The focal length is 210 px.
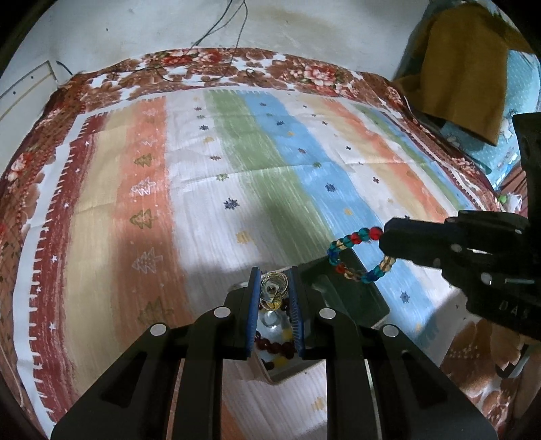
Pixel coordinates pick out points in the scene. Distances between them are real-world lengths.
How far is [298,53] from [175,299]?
1225 millimetres

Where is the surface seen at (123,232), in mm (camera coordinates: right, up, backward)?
(-208, -12, -233)

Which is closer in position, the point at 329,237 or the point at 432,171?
the point at 329,237

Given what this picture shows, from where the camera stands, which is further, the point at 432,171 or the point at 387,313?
the point at 432,171

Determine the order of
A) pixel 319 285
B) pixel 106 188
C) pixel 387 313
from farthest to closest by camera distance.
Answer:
pixel 106 188
pixel 319 285
pixel 387 313

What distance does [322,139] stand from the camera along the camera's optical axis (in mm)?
484

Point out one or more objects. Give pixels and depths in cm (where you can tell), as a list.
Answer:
- bead bracelet (355, 257)
- striped bedspread (236, 176): 34.2 cm
- box (341, 298): 23.4 cm
- small gold earring (274, 291): 12.1 cm

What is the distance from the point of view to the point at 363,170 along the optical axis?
45.0 cm

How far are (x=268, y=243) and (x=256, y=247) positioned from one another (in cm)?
1.9

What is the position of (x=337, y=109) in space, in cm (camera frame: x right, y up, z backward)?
(23.9, 42.4, -66.6)

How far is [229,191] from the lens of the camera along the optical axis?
1.049ft

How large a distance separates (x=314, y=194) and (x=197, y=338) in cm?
32.7

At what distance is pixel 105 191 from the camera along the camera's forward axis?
0.262 meters

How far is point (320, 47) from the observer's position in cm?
83.7

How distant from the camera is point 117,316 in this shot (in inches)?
6.61

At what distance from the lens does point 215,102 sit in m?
0.493

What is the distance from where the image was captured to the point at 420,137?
0.811 meters

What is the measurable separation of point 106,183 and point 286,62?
3.038 ft
